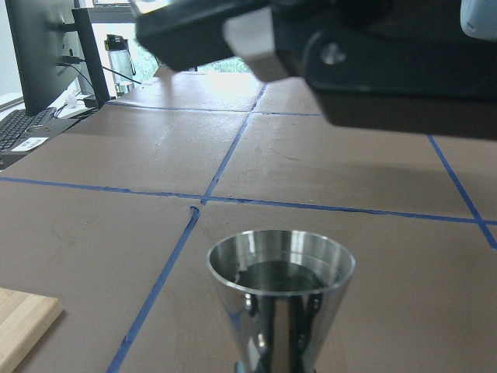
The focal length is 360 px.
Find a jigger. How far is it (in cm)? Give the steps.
Position in the image: (275, 301)
Edge pixels: (221, 301), (340, 301)
Apparent size = 340 - 221 = 119 px
True size ≈ 6.0 cm
Depth = focal length × true size / apparent size = 360 × 6.0 / 119 = 18.2 cm
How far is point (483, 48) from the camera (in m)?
0.072
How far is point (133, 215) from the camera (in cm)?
53.5
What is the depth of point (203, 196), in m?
0.574
